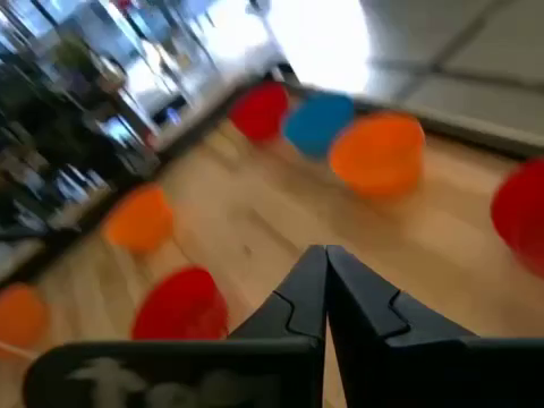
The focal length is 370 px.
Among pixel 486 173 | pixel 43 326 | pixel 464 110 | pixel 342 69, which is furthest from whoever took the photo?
pixel 342 69

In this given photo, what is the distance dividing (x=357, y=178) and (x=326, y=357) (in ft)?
0.699

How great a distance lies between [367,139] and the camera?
49.3 centimetres

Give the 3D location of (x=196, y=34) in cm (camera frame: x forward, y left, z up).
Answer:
(382.0, 76.6, 173.4)

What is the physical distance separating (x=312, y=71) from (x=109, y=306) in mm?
2594

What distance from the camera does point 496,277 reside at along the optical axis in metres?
0.321

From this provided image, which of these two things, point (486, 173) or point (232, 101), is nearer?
point (486, 173)

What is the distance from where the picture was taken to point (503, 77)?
5.765 ft

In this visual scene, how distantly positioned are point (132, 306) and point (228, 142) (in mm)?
352

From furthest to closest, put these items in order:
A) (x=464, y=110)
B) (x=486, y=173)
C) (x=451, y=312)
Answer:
(x=464, y=110)
(x=486, y=173)
(x=451, y=312)

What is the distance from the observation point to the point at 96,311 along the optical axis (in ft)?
1.919

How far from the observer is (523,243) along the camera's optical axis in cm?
31.4

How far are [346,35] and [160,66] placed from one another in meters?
1.880

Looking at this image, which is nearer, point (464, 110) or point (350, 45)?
point (464, 110)

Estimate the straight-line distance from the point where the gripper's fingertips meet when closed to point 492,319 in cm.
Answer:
26.9

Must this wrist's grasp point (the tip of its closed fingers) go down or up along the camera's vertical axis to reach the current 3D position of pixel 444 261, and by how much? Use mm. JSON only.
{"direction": "down", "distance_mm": 39}

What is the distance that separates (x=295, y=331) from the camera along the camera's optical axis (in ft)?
0.201

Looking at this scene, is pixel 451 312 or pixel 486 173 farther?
pixel 486 173

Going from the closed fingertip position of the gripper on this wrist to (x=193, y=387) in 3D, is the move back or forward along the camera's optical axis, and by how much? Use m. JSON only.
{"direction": "back", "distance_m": 0.073}

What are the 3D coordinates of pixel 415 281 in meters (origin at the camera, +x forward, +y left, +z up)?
(0.359, -0.143, -0.077)

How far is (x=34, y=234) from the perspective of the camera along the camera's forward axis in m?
0.721

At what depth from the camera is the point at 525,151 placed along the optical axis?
1.245 ft

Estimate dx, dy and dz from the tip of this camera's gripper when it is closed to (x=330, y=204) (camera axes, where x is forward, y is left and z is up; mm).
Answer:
(380, -60, 17)

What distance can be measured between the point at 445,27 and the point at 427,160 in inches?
92.62

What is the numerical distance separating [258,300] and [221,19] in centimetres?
404.1

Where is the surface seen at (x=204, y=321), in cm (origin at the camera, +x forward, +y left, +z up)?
(45.8, 8.2, -14.3)

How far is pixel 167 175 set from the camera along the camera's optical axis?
30.62 inches
